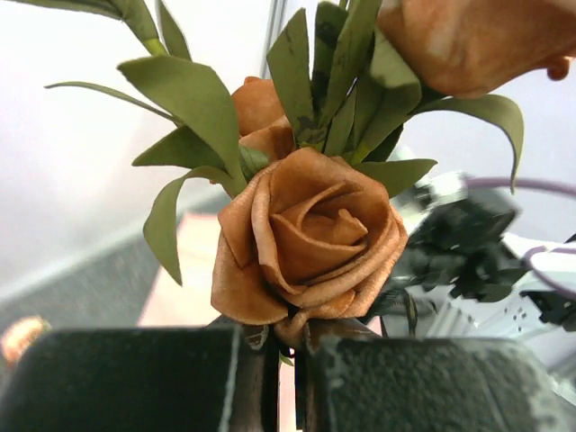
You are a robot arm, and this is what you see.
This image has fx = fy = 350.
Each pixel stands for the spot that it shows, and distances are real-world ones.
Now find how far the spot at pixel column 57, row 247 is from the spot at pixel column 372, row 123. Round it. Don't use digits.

eighty-seven centimetres

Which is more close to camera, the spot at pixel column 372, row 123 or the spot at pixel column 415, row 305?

the spot at pixel column 372, row 123

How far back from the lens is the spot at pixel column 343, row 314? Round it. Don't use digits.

eight centimetres

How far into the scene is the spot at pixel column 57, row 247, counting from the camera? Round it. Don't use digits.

seventy-seven centimetres

